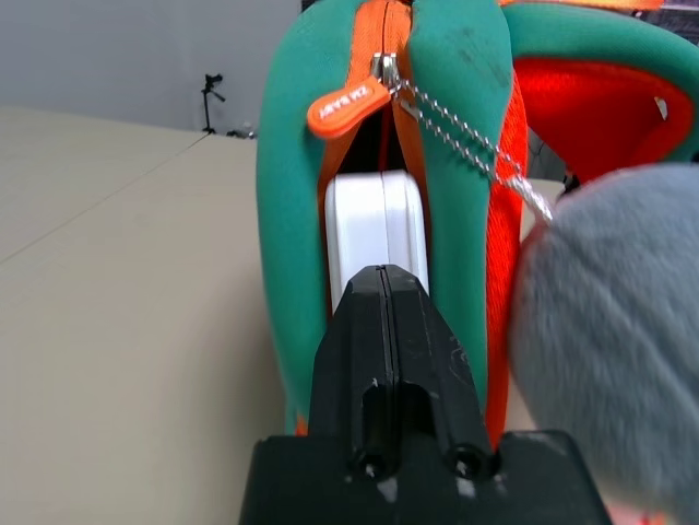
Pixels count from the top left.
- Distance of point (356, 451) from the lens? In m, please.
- It's 0.064 metres away.
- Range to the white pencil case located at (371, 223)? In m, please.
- Roughly 0.135 metres.
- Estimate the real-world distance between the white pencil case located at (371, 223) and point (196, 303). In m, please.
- Just about 0.273 metres.
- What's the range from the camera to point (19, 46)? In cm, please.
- Estimated at 135.2 centimetres.
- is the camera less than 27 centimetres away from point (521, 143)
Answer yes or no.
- yes
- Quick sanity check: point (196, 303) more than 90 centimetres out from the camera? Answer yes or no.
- no
